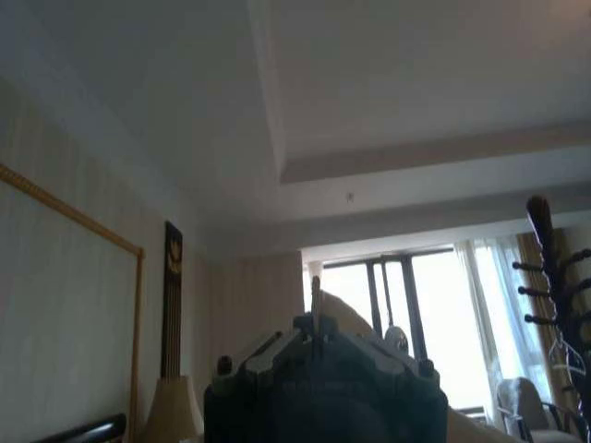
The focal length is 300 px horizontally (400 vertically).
Would you say the point at column 262, row 272 or the point at column 162, row 322 is farther from the camera? That would be the point at column 262, row 272.
Range to the point at column 310, row 141? (in m) It's 2.55m away.
How far is the point at column 30, row 353 from me, looking through this camera? (in m) The camera is 1.25m from the point at column 30, row 353.
dist the point at column 262, row 272 to the point at column 135, row 180? (in m) Around 1.89m.
Tell me the distance between the camera and the point at column 337, row 235. (in m) It's 3.65m away.
What's the range from the camera to the point at column 135, row 180? (in m) It's about 2.17m away.
Find the depth of the point at column 35, row 343. (in m) The depth is 1.28m.
